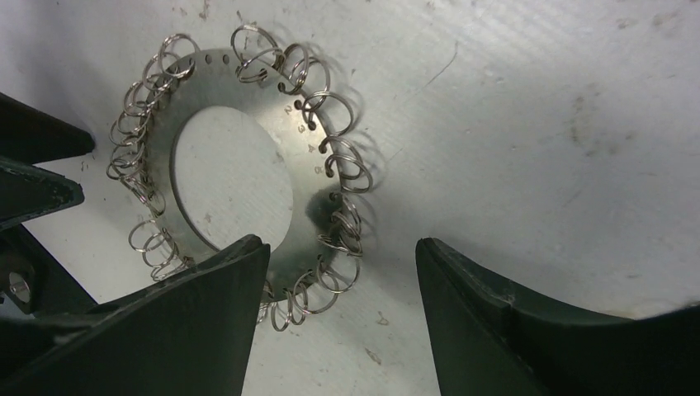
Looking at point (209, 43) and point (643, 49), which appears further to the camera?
point (209, 43)

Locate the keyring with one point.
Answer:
(306,165)

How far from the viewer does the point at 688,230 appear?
11.9 cm

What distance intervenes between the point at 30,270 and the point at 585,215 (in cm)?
40.8

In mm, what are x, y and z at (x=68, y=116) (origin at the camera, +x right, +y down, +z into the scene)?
(-192, -55, 243)

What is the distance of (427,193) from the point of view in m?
0.153

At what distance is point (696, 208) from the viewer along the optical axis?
4.61 inches

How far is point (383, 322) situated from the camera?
180 mm

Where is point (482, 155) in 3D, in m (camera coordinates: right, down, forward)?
(0.053, -0.016, 0.140)

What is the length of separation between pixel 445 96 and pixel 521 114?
2.9 cm

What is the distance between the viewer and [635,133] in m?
0.119

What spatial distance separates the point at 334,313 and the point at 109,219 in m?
0.181

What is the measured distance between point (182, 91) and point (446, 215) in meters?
0.153

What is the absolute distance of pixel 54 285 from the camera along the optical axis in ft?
1.021

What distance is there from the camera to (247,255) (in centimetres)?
11.9

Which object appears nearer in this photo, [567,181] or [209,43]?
[567,181]

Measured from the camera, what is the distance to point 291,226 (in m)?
0.187

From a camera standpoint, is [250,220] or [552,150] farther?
[250,220]
